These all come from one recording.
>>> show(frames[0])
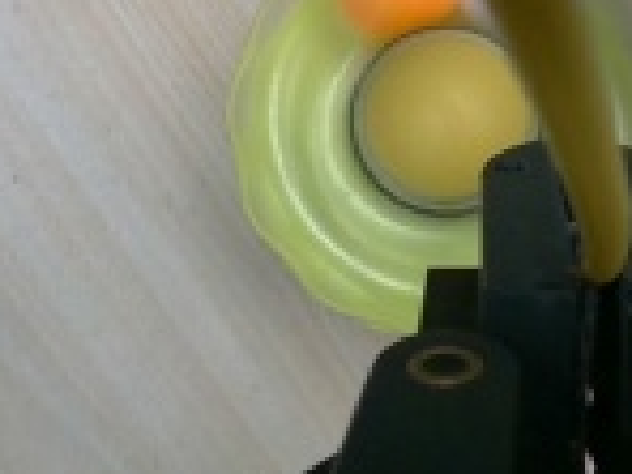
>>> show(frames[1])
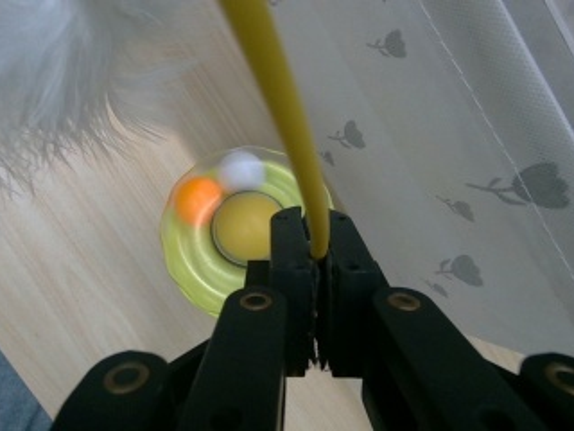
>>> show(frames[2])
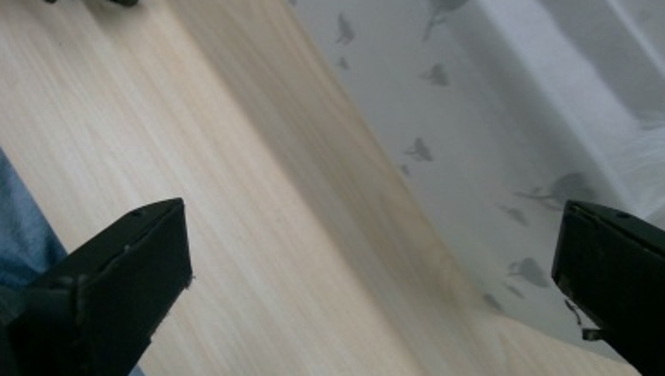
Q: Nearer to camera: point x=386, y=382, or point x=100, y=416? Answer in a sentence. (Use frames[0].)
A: Point x=386, y=382 is closer to the camera.
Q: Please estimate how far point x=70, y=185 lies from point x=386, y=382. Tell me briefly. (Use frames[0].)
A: Close to 17.3 centimetres.
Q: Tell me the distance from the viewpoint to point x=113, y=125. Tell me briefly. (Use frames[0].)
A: Estimated at 23.3 centimetres.
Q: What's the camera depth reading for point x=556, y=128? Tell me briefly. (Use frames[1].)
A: About 12.8 centimetres.
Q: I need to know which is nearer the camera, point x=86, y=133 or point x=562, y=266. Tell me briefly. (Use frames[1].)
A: Going with point x=562, y=266.
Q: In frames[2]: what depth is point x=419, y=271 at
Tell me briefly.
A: Close to 32.0 centimetres.
